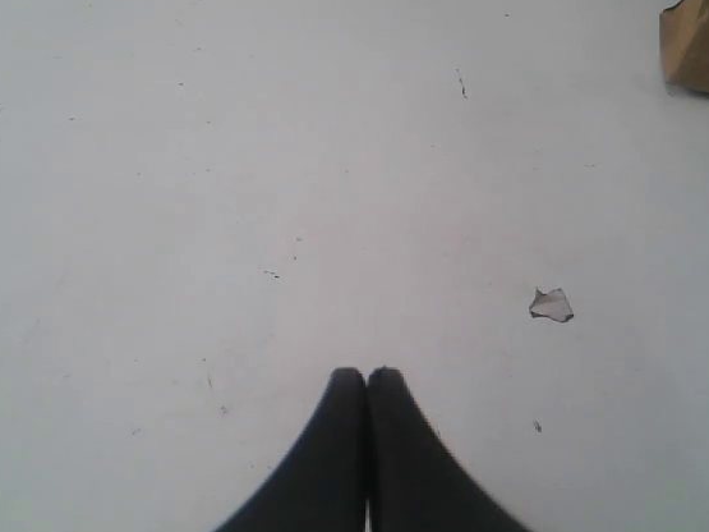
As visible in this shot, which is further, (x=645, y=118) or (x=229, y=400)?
(x=645, y=118)

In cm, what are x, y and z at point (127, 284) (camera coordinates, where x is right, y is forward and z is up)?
(-11.6, 32.2, -0.9)

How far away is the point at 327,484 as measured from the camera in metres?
0.08

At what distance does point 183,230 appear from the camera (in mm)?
352

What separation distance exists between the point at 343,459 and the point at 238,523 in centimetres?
1.8

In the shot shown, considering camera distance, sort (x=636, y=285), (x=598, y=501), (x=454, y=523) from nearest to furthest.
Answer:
(x=454, y=523)
(x=598, y=501)
(x=636, y=285)

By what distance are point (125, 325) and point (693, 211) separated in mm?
317

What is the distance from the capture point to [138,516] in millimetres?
238

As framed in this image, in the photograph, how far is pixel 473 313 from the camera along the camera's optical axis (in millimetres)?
309

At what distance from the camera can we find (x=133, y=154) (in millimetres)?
405

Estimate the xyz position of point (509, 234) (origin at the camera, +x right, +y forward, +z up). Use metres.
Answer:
(0.087, 0.351, 0.018)

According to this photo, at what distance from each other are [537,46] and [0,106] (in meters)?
0.41

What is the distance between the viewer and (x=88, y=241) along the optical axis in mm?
346

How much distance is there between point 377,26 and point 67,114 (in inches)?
10.48

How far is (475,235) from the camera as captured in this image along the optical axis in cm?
35.0

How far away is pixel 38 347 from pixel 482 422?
202 mm

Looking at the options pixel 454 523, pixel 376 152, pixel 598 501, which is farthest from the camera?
pixel 376 152

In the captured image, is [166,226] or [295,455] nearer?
[295,455]

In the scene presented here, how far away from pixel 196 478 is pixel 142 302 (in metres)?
0.10

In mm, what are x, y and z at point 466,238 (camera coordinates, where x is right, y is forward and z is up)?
(62, 349, 15)

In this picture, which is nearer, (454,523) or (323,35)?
(454,523)

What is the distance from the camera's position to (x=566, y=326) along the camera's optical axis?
304 mm

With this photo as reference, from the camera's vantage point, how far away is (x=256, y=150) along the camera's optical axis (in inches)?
16.11
